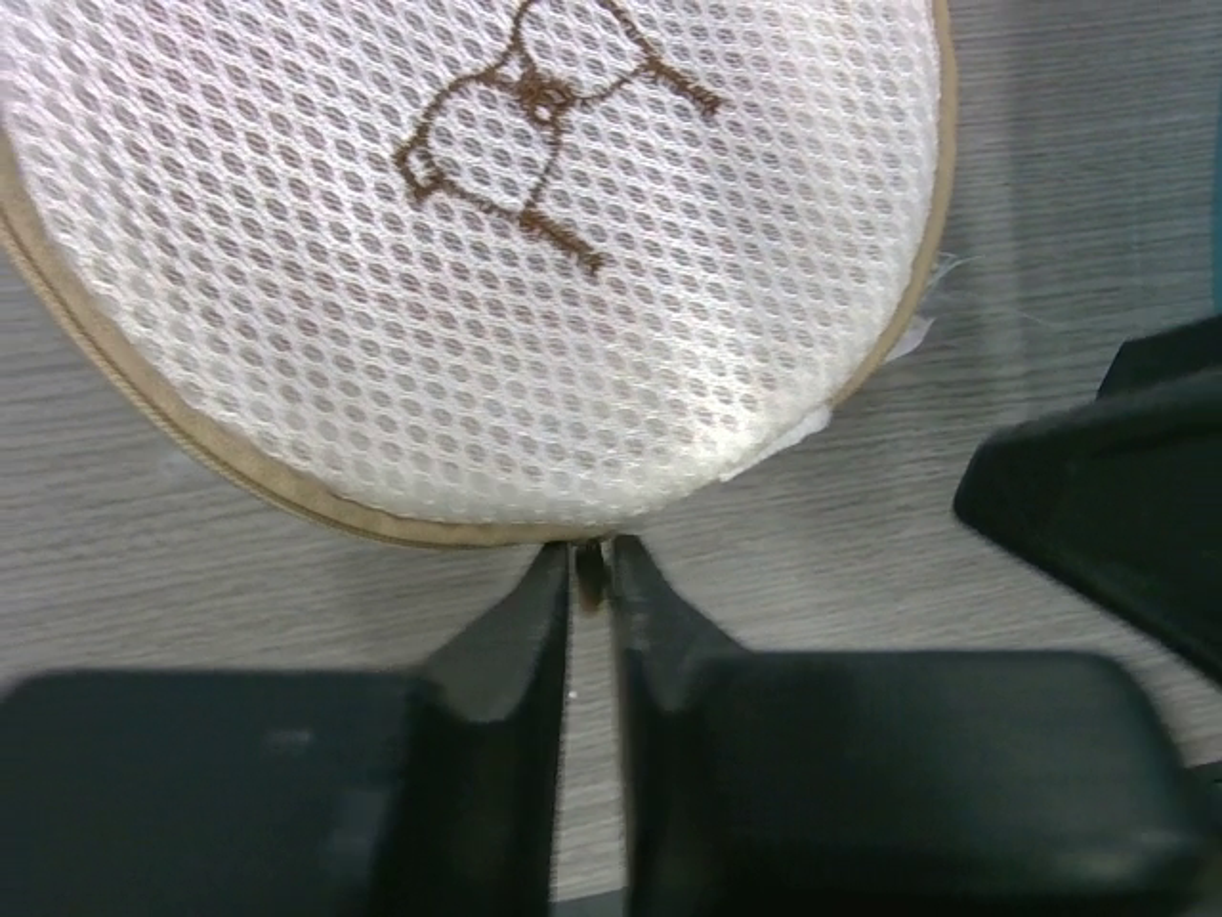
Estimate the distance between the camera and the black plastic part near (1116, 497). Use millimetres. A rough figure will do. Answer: ~82 mm.
